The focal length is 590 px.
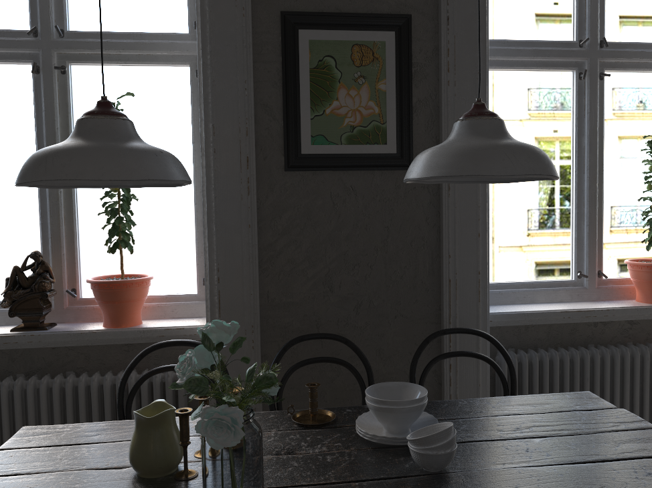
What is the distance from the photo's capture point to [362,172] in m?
2.38

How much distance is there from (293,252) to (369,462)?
40.2 inches

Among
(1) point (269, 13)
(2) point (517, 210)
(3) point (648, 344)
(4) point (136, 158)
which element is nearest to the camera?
(4) point (136, 158)

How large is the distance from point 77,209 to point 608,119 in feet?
19.5

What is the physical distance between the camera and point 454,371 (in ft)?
8.02

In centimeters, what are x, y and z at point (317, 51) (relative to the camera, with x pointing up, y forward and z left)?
(76, 233, 3)

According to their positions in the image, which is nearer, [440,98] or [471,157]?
[471,157]

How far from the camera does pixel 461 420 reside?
183 cm

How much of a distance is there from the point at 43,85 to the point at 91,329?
107 cm

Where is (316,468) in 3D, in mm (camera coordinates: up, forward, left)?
(-574, 1516, 23)

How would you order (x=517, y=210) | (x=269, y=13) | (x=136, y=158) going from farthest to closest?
(x=517, y=210) > (x=269, y=13) > (x=136, y=158)

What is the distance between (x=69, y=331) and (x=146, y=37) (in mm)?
1312

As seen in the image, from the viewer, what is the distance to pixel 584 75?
9.25 feet

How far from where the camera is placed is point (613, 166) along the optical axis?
21.8 ft

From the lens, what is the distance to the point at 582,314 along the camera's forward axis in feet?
8.82

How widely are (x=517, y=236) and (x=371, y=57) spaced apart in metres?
4.71

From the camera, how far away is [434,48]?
2383 millimetres

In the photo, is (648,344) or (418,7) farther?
(648,344)

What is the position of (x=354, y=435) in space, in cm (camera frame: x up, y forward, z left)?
(-56, 172, -8)

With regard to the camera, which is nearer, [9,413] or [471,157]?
[471,157]

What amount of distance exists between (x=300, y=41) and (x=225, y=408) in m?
1.60

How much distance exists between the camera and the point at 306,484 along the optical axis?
143cm

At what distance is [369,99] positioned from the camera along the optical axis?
7.75 ft
